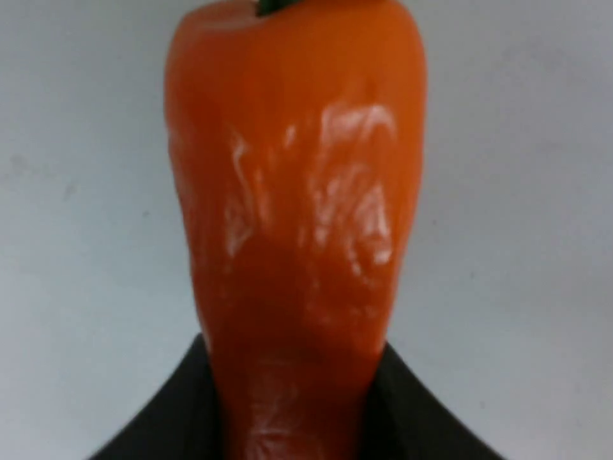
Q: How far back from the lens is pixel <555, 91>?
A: 11.6 cm
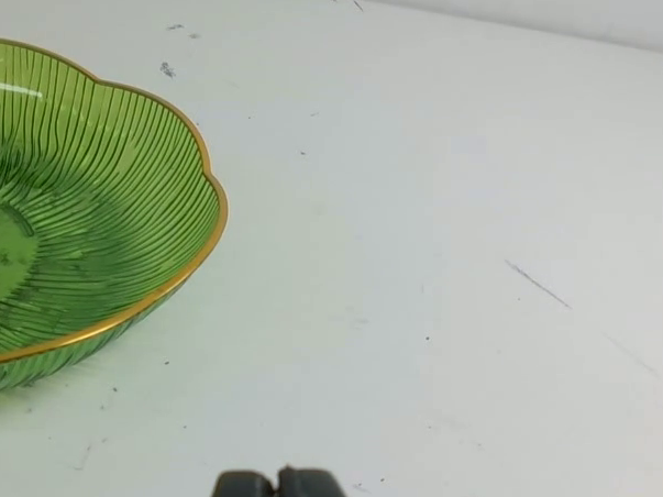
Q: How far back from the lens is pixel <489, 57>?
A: 70.0 cm
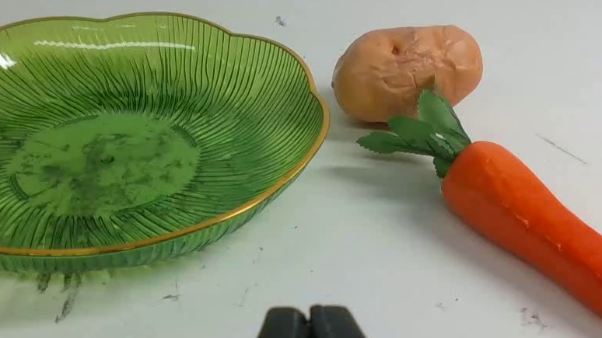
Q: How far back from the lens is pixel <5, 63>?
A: 43.8 cm
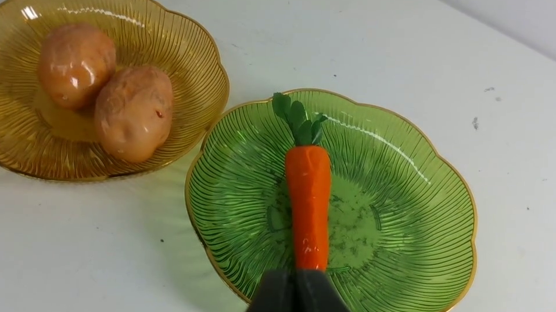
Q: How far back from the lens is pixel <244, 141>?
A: 48.6 cm
